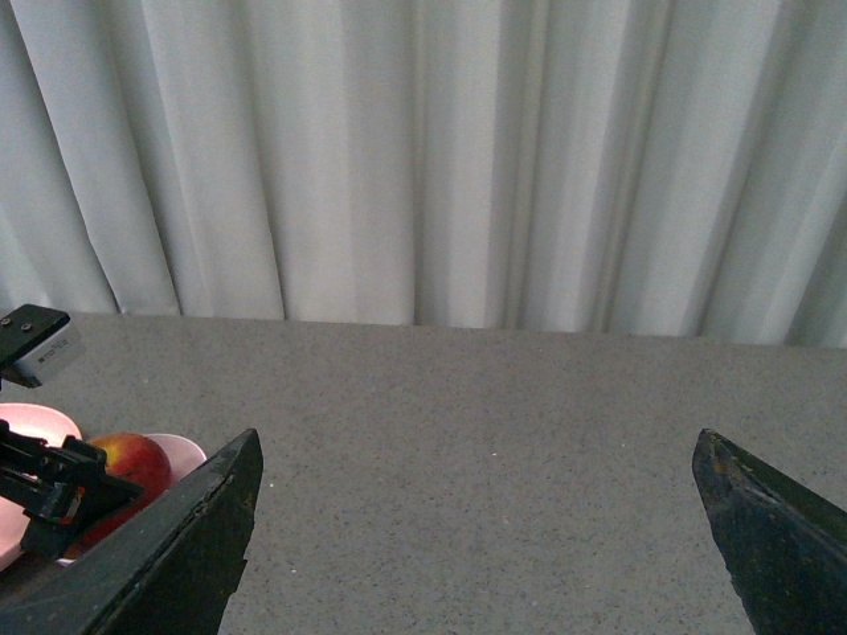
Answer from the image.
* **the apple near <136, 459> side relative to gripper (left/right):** left
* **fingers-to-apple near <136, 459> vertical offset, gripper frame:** down 203 mm
